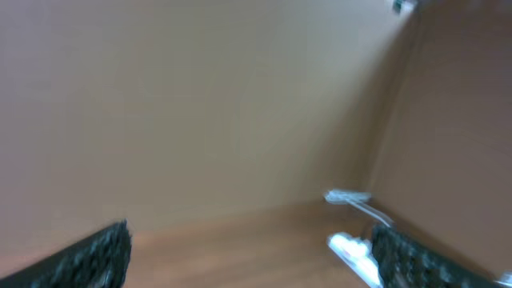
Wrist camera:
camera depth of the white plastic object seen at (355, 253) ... 68.6 centimeters.
